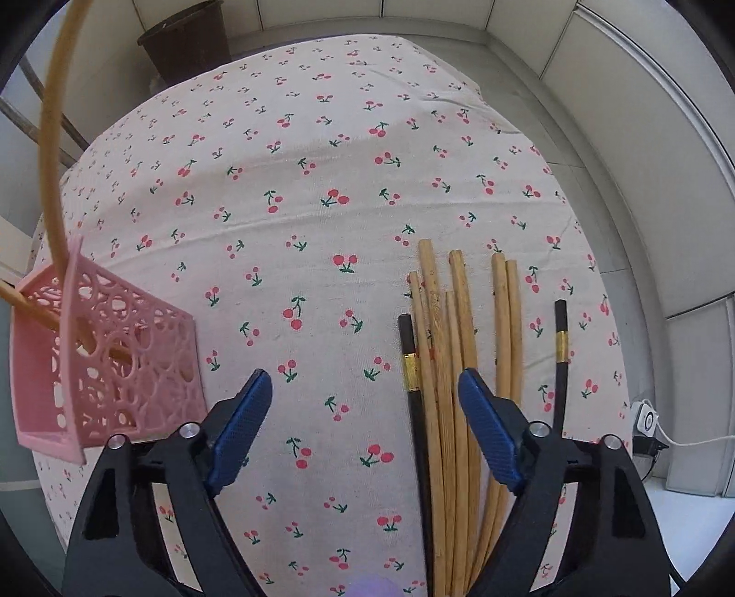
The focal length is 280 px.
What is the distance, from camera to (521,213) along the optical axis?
17.7cm

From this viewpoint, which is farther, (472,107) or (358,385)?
(472,107)

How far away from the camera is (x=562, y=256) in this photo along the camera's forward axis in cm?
17.0

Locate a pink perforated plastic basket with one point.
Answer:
(115, 368)

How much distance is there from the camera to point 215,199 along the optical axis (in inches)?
6.71

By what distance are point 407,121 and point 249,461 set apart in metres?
0.254

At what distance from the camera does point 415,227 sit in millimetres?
169

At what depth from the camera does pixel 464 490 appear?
125mm

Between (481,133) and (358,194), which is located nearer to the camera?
(358,194)

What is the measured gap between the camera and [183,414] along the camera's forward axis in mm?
112

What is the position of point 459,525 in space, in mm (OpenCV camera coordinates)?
(53, 131, 119)

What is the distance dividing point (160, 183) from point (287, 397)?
193mm

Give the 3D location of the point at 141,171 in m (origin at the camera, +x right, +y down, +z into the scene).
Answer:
(-0.203, -0.115, 0.173)

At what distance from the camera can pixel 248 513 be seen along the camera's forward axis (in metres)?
0.121

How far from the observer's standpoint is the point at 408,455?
0.443 ft

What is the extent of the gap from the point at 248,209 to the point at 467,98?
215mm

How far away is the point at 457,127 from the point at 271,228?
0.557ft

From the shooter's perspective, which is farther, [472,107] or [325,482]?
[472,107]
